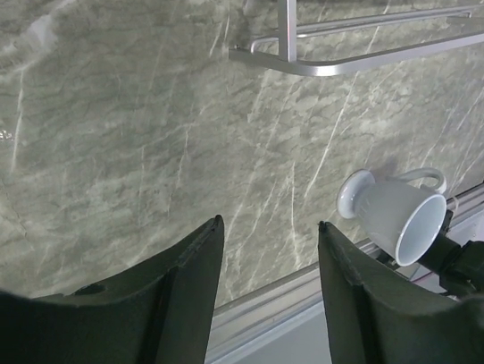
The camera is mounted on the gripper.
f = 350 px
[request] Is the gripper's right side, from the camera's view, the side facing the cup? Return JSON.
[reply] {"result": "yes"}
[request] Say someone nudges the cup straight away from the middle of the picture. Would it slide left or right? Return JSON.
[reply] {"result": "right"}
